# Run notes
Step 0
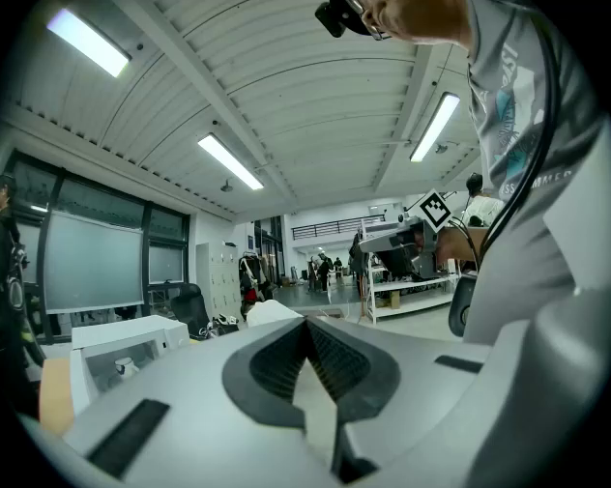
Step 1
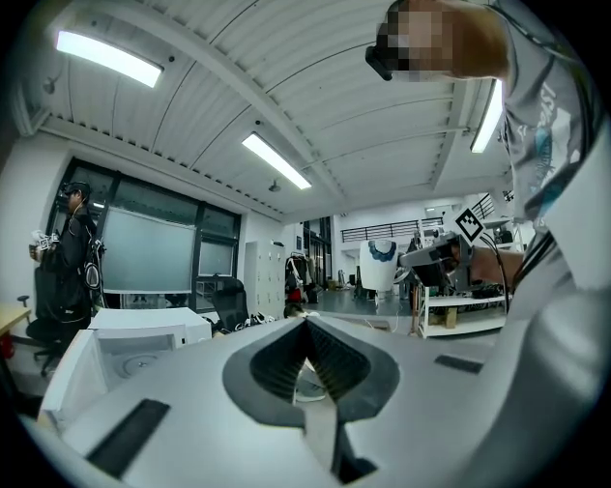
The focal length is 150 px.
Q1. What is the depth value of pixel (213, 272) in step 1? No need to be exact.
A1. 2.7 m

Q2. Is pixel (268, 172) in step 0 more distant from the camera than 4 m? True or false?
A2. false

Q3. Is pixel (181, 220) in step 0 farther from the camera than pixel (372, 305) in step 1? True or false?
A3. false

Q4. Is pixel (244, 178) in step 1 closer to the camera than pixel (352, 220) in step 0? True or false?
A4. true

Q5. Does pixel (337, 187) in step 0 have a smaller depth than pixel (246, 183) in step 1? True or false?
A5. false

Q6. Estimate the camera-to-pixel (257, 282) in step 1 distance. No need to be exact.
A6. 2.8 m

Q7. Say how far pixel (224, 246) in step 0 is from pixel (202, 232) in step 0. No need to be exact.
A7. 0.6 m

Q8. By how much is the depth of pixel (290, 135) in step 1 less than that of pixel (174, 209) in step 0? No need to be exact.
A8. 1.0 m

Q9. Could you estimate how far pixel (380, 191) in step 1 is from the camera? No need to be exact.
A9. 3.0 m

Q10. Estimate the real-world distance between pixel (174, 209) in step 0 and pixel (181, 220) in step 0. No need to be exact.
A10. 0.3 m

